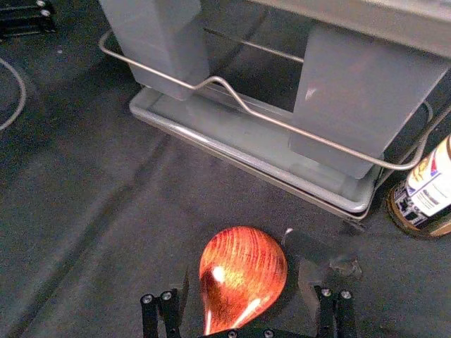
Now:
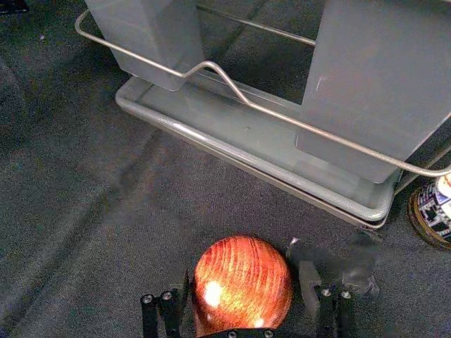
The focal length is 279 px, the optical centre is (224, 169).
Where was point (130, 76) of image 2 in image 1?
[142, 87]
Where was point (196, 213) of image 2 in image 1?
[202, 207]
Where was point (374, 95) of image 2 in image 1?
[351, 104]
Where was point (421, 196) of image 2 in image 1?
[396, 190]
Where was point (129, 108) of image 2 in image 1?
[141, 115]
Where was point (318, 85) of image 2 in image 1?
[307, 96]
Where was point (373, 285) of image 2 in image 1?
[357, 268]
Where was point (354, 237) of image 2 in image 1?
[340, 227]
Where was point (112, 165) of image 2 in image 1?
[126, 165]
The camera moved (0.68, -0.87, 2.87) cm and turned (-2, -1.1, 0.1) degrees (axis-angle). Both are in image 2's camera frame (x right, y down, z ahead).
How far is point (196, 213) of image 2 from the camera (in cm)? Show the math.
Match in image 1: (202, 207)
Lens distortion: small
Corrected for the turn = (202, 207) rotated by (2, 1.1, -0.1) degrees = (208, 197)
Parallax in y = 197 − 213 = -16 px
Pixels from centre = 197 − 169 = 28 px
Depth = (focal length × move down − pixels from centre × move ahead) / parallax = (279 × (-0.87) − 28 × 2.87) / (-16) = (-242.73 − 80.36) / (-16) = -323.09 / (-16) = 20.2 cm
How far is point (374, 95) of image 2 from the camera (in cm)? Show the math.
Match in image 1: (351, 104)
Lens distortion: small
Corrected for the turn = (351, 104) rotated by (2, 1.1, -0.1) degrees = (359, 93)
Parallax in x = 359 − 374 = -15 px
Pixels from centre = 359 − 224 = 135 px
Depth = (focal length × move right − pixels from centre × move ahead) / parallax = (279 × 0.68 − 135 × 2.87) / (-15) = (189.72 − 387.45) / (-15) = -197.73 / (-15) = 13.2 cm
